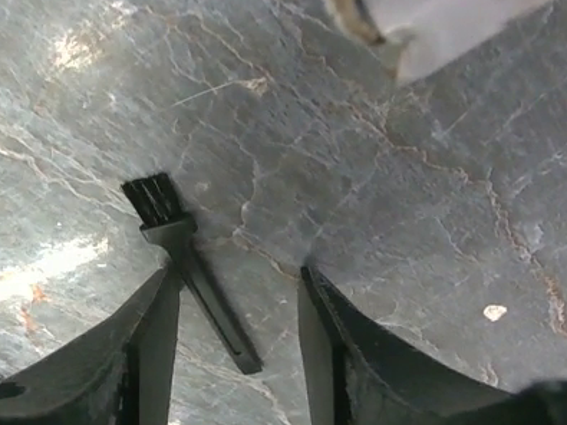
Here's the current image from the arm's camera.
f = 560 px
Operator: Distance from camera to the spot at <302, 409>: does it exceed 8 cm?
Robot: yes
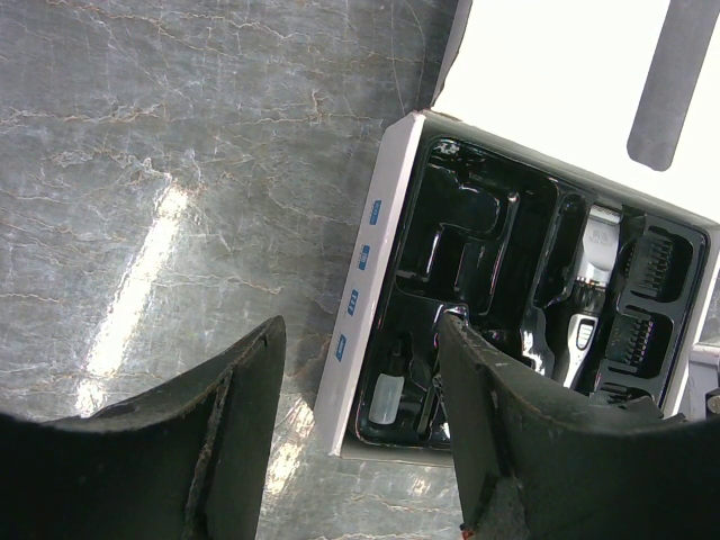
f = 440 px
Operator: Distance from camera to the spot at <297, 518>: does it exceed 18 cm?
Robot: yes
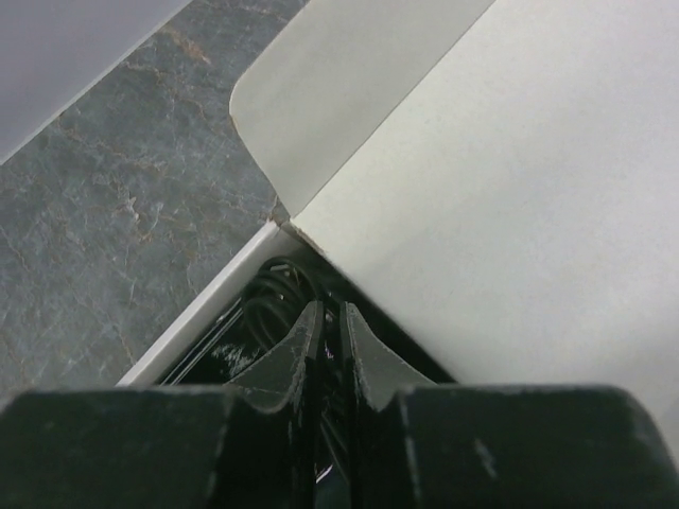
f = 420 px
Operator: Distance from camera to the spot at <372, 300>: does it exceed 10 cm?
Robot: yes
